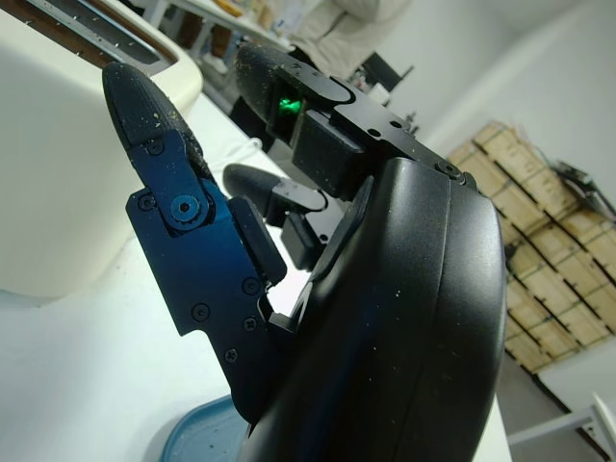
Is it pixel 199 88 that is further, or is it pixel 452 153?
pixel 452 153

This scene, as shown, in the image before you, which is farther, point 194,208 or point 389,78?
point 389,78

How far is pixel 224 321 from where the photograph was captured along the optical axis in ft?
0.22

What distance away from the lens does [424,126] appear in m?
2.78

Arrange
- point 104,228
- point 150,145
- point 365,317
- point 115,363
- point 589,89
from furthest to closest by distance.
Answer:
point 589,89
point 115,363
point 104,228
point 150,145
point 365,317

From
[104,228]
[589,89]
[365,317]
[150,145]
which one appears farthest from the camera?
[589,89]

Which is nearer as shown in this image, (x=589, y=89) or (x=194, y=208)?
(x=194, y=208)

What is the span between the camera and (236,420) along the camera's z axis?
0.22m

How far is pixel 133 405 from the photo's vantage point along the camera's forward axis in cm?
18.7

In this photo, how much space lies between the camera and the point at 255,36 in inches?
50.61

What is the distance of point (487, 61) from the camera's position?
239.7 centimetres

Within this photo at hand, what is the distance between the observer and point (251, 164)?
1.611 feet

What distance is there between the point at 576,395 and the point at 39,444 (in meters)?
3.68

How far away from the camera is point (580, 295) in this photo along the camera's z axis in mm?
2236

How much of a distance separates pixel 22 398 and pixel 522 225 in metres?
2.99

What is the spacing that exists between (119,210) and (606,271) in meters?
3.14

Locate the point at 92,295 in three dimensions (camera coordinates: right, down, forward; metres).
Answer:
(-0.153, 0.051, 0.215)

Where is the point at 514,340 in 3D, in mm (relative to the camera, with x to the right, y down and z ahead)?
(1943, 1024, 2568)

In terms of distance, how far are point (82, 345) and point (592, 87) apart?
3065mm

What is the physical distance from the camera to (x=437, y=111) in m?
2.68

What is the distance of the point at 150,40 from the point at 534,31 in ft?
10.17

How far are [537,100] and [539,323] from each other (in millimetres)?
1827

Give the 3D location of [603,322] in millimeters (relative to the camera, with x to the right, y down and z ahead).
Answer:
(2417, 767, 2206)
